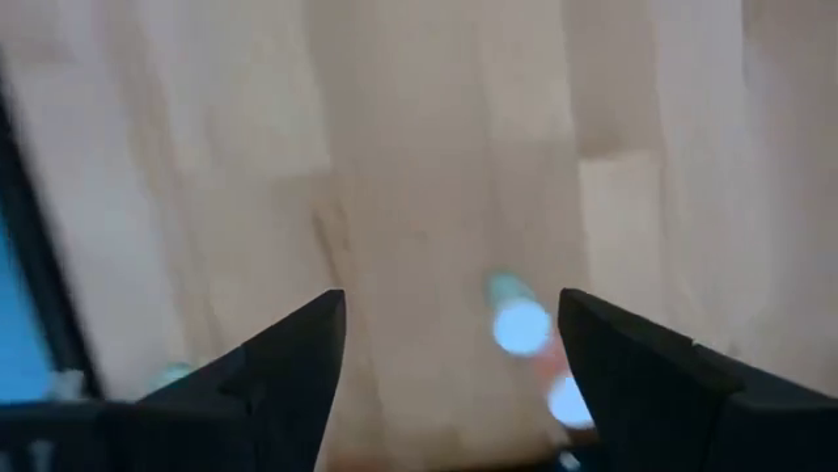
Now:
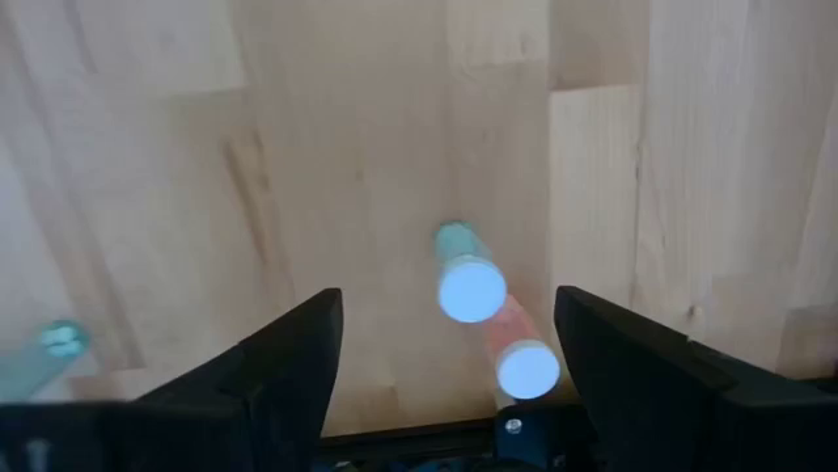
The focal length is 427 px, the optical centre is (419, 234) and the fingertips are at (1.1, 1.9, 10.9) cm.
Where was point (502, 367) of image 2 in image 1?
[552, 397]
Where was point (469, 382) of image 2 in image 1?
[524, 423]
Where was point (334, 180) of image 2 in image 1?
[402, 241]
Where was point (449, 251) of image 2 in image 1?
[501, 296]
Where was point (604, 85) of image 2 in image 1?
[626, 151]
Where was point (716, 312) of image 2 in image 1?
[756, 349]
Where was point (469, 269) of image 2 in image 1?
[519, 308]
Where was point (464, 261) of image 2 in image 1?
[514, 302]
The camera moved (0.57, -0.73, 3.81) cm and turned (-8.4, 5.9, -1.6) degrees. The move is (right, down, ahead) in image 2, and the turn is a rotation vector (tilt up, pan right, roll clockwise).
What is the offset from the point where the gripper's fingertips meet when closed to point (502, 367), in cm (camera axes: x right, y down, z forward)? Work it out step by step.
Same point in image 1: (552, 397)
Lens distortion: small
Without the rotation = (552, 397) rotated by (8.4, -5.9, 1.6) degrees = (497, 328)
Disparity in y = 328 − 367 = -39 px
Pixels from centre = 328 − 234 = 94 px
Depth = (focal length × move down − pixels from centre × move ahead) ÷ disparity = (427 × (-0.73) − 94 × 3.81) ÷ (-39) = (-311.71 − 358.14) ÷ (-39) = -669.85 ÷ (-39) = 17.2 cm
Right of the camera = (x − centre x) × depth ÷ focal length = (502 − 419) × 17.2 ÷ 427 = 3.3 cm
Down from the camera = (y − centre y) × depth ÷ focal length = (367 − 234) × 17.2 ÷ 427 = 5.4 cm
Offset = (right, down, depth) − fingertips = (3.3, 5.4, 17.2) − (1.1, 1.9, 10.9) = (2.2, 3.5, 6.3) cm
Would closing now pinch that exact spot? no
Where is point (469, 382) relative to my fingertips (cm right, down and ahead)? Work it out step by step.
Same point in image 1: (524, 423)
Lens distortion: small
Without the rotation = (524, 423) rotated by (8.4, -5.9, 1.6) degrees = (470, 352)
Disparity in y = 352 − 382 = -30 px
Pixels from centre = 352 − 234 = 118 px
Depth = (focal length × move down − pixels from centre × move ahead) ÷ disparity = (427 × (-0.73) − 118 × 3.81) ÷ (-30) = (-311.71 − 449.58) ÷ (-30) = -761.29 ÷ (-30) = 25.4 cm
Right of the camera = (x − centre x) × depth ÷ focal length = (469 − 419) × 25.4 ÷ 427 = 3.0 cm
Down from the camera = (y − centre y) × depth ÷ focal length = (382 − 234) × 25.4 ÷ 427 = 8.8 cm
Offset = (right, down, depth) − fingertips = (3.0, 8.8, 25.4) − (1.1, 1.9, 10.9) = (1.9, 6.9, 14.5) cm
Would closing now pinch that exact spot? no
